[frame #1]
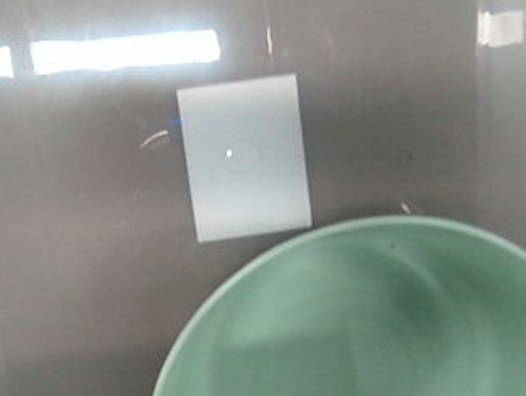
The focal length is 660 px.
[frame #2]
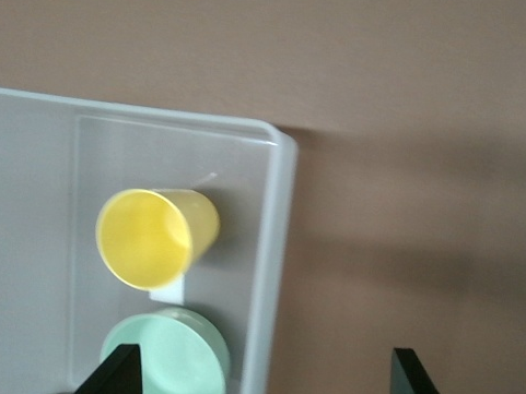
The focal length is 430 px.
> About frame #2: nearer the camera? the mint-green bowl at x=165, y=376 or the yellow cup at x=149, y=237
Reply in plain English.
Of the mint-green bowl at x=165, y=376 and the yellow cup at x=149, y=237, nearest the camera position is the yellow cup.
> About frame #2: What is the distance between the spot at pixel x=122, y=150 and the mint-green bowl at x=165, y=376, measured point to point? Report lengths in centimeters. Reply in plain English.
The vector from the spot at pixel x=122, y=150 to the mint-green bowl at x=165, y=376 has a length of 22.9 centimeters.
